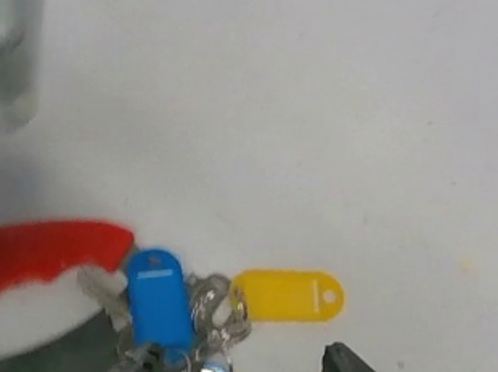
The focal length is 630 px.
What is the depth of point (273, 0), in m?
0.320
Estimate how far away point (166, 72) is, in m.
0.296
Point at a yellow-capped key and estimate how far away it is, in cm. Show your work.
Location: (277, 294)
Opposite edges: (241, 295), (344, 295)
Span in the image = 344 − 241 = 103 px
Actual span ≈ 4.4 cm
Distance = focal length × actual span / span in the image = 630 × 4.4 / 103 = 26.9 cm
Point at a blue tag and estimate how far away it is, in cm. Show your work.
Location: (159, 300)
Opposite edges: (131, 308), (188, 301)
Span in the image = √((188 − 131)² + (308 − 301)²) = 57 px
Actual span ≈ 2.3 cm
Distance = focal length × actual span / span in the image = 630 × 2.3 / 57 = 25.4 cm
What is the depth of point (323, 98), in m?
0.302
